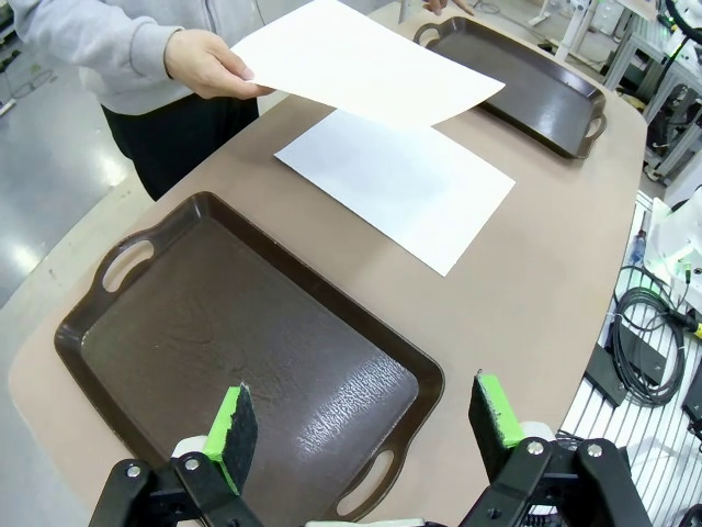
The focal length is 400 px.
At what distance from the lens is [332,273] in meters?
0.475

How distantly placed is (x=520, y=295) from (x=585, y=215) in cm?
20.4

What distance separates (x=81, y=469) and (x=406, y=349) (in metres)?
0.409

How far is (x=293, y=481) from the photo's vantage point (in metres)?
0.361

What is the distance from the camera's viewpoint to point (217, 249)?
18.77 inches

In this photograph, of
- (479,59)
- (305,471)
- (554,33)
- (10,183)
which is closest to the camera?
(305,471)

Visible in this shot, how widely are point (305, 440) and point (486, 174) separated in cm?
44.6

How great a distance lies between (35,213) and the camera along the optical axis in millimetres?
1561

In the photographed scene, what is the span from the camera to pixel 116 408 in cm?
37.7

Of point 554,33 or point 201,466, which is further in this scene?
point 554,33

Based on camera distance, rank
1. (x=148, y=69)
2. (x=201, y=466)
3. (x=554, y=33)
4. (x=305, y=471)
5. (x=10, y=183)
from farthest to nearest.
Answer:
(x=554, y=33) > (x=10, y=183) > (x=148, y=69) > (x=305, y=471) > (x=201, y=466)

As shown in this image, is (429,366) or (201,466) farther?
(429,366)

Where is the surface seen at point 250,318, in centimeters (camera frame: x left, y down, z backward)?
(11.2, 5.9, -43.9)

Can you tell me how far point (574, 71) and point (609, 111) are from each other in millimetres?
116

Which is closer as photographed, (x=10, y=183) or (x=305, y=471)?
(x=305, y=471)

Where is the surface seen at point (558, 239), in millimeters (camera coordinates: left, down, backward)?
(-304, -40, -518)

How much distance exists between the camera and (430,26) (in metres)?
0.708

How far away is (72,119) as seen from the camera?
6.140 feet

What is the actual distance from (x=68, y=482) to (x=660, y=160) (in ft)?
8.771

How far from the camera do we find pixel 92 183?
1.642 metres

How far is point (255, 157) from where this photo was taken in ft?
1.811

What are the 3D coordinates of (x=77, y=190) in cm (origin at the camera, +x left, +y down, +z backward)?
(135.5, -38.3, -162.6)

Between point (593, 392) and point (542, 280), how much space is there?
0.258 meters
